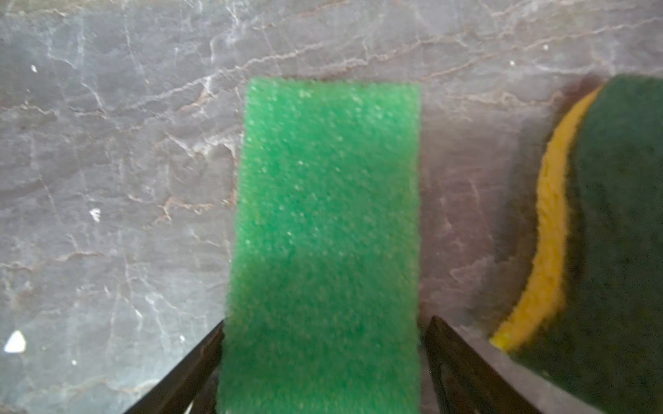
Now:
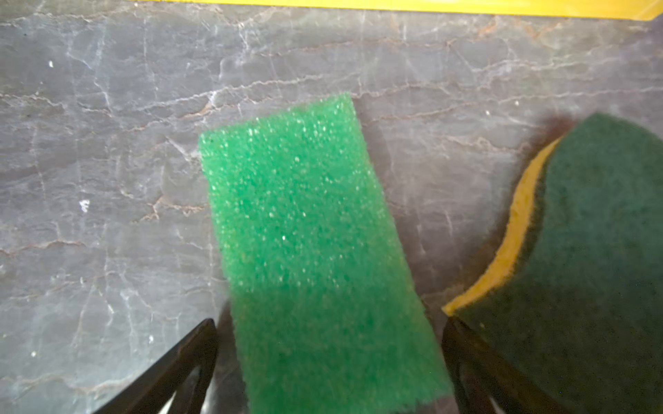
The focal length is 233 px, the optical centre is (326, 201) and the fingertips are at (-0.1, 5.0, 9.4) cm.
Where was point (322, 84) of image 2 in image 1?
[323, 54]
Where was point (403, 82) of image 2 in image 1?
[414, 40]
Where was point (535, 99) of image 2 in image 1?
[567, 40]
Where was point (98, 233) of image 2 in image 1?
[113, 241]
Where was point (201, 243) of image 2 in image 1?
[217, 240]
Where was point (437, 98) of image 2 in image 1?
[453, 53]
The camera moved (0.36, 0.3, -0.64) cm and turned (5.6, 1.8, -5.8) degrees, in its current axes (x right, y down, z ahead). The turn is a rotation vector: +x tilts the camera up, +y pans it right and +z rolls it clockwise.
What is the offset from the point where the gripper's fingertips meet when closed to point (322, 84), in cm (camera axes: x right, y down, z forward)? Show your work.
Match in image 1: (323, 54)
Lens distortion: small
Corrected for the turn = (323, 54) rotated by (-5.6, -1.8, 5.8) degrees = (329, 84)
Shift in x = 329 − 322 = 7 px, too small to triangulate
Depth ≈ 12.6 cm
Right of the camera ≈ -0.2 cm
Down from the camera ≈ -5.9 cm
Offset = (right, down, depth) − fingertips = (-0.2, -5.9, 12.6) − (-0.1, 5.0, 9.4) = (-0.1, -10.9, 3.2) cm
Between the fingers? no
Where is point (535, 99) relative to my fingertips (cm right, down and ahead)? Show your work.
Match in image 1: (567, 40)
Lens distortion: small
Corrected for the turn = (567, 40) rotated by (-5.6, -1.8, 5.8) degrees = (553, 98)
Shift in x = 553 − 535 = 18 px
Pixels from centre = 553 − 326 = 227 px
Depth = (focal length × move right − pixels from centre × move ahead) / shift = (233 × 0.36 − 227 × (-0.64)) / 18 = (83.88 − (-145.28)) / 18 = 229.16 / 18 = 12.7 cm
Right of the camera ≈ 11.4 cm
Down from the camera ≈ -5.2 cm
Offset = (right, down, depth) − fingertips = (11.4, -5.2, 12.7) − (-0.1, 5.0, 9.4) = (11.5, -10.2, 3.3) cm
Between the fingers? no
